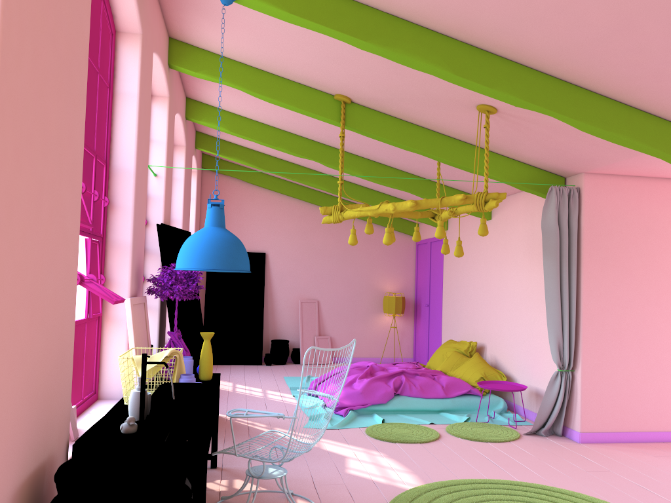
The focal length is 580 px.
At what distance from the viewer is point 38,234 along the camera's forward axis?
2353mm

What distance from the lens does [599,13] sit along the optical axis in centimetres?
358

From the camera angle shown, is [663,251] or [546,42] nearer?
[546,42]

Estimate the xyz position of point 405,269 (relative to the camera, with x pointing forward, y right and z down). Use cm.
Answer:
(1223, 147, 24)

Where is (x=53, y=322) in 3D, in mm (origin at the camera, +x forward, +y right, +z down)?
(2583, -1254, 286)

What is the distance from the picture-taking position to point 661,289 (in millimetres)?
6473

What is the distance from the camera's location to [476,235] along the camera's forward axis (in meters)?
9.20

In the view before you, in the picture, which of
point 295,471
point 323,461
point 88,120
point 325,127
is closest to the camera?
point 88,120

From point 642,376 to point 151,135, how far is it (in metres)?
5.96

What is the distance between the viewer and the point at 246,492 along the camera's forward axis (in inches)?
175

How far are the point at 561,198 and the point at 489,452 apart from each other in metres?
2.84

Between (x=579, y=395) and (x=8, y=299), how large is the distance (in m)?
5.83

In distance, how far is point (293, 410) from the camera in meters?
7.40

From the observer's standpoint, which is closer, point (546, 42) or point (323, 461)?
point (546, 42)

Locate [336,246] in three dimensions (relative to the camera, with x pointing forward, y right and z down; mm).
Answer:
(12006, 20, -240)

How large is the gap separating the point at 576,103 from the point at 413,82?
1.48 metres

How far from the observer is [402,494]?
4421 millimetres

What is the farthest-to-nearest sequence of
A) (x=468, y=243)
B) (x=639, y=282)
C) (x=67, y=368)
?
(x=468, y=243) → (x=639, y=282) → (x=67, y=368)

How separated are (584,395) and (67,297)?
17.9ft

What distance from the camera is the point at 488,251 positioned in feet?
28.6

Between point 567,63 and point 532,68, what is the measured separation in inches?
11.3

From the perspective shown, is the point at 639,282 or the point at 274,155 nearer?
the point at 639,282

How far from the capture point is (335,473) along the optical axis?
4987mm
